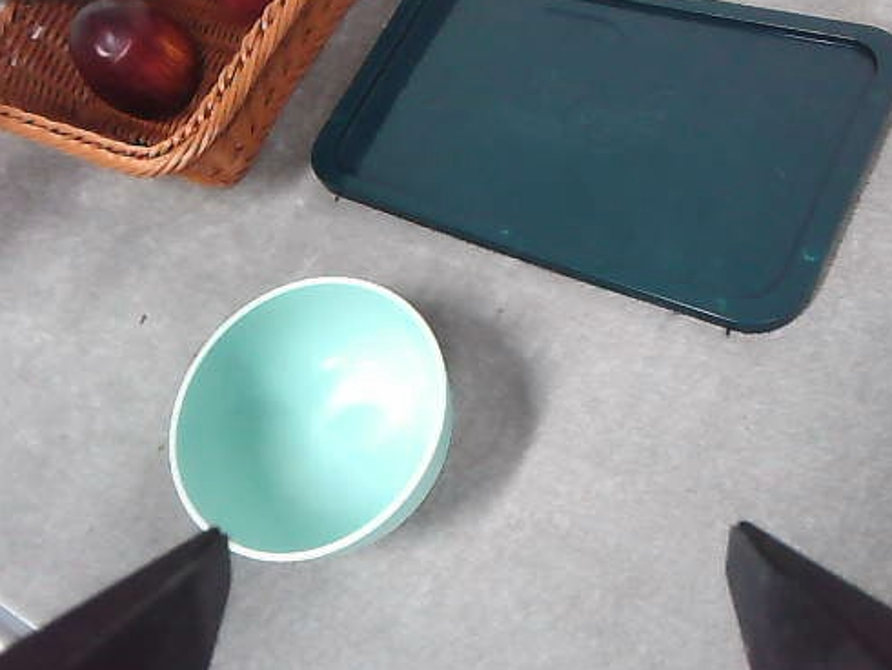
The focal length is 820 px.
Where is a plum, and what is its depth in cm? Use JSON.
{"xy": [137, 57], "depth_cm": 44.9}
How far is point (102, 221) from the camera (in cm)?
47.9
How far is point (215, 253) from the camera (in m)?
0.45
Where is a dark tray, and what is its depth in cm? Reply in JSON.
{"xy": [610, 130], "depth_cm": 40.7}
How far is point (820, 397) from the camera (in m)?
0.33
